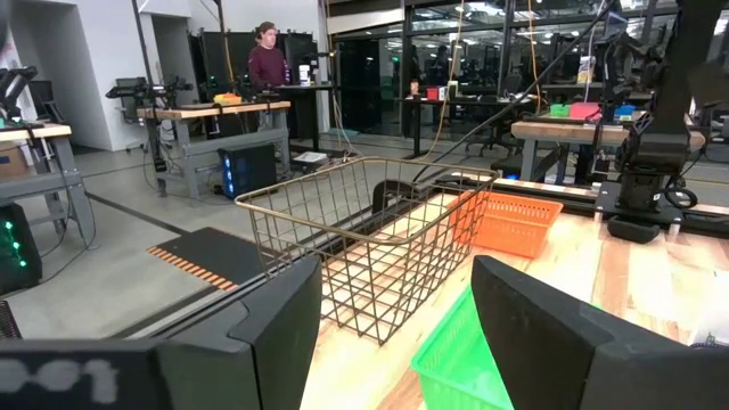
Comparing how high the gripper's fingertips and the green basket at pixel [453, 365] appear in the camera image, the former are higher.
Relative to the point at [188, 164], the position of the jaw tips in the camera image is lower.
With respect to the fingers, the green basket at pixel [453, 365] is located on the right.
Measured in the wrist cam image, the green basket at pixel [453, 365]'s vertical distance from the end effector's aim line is 17.9cm down.
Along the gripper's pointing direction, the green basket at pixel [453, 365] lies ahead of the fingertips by 15.4cm.
